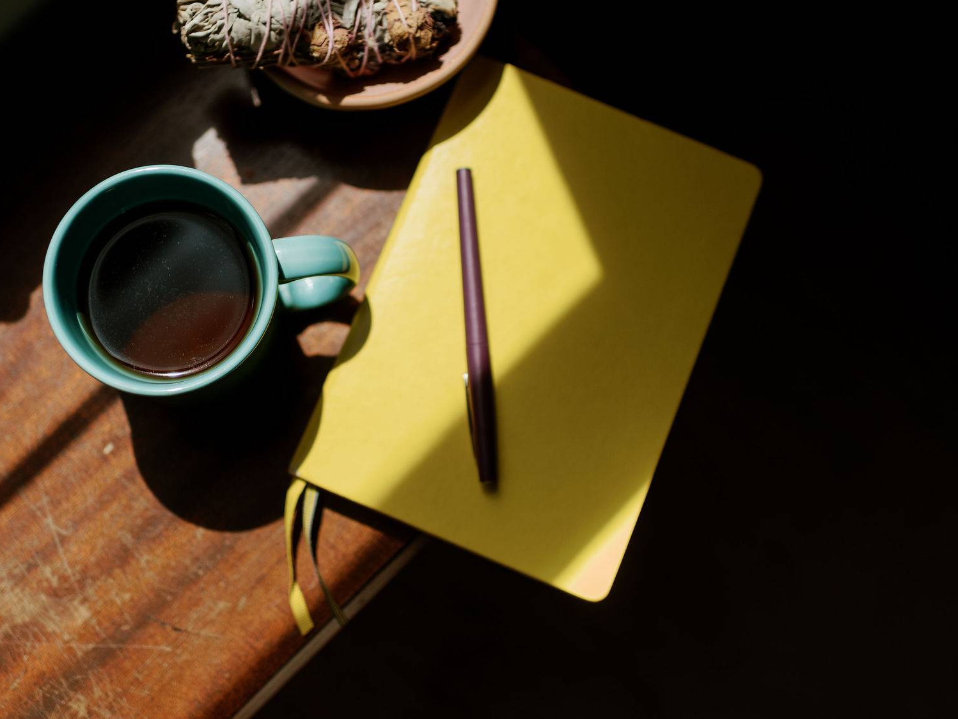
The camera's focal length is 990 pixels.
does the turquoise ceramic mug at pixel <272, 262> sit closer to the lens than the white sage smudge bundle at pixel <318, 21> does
Yes.
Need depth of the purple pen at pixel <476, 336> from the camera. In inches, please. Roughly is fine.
17
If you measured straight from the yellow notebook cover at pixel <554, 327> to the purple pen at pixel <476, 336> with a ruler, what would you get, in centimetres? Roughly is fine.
4
